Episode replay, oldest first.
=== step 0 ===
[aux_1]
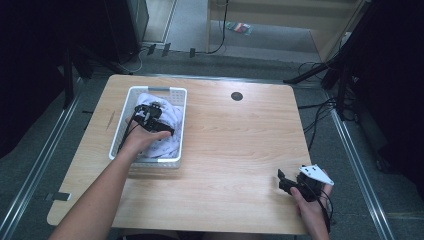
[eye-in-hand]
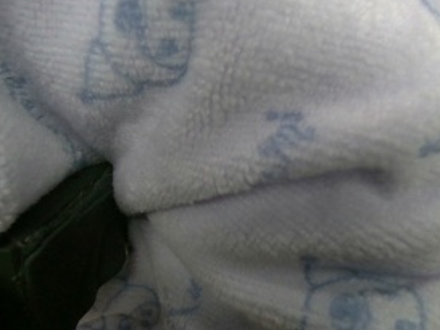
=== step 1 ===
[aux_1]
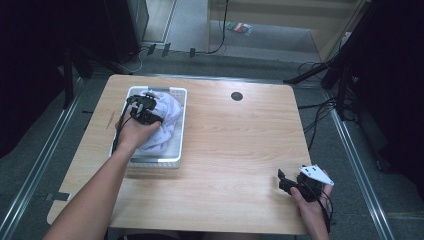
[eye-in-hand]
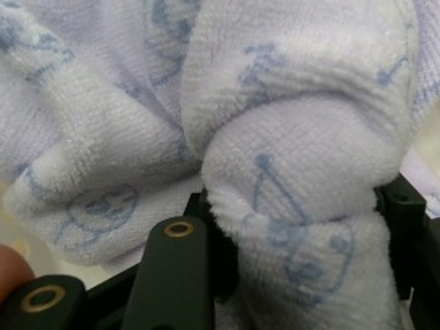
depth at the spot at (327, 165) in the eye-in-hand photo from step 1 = 63 mm
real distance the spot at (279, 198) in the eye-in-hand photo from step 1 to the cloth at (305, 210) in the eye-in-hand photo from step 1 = 5 mm
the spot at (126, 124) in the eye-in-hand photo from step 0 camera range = 75 mm
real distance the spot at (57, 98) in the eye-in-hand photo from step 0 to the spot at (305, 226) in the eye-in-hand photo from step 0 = 55 mm
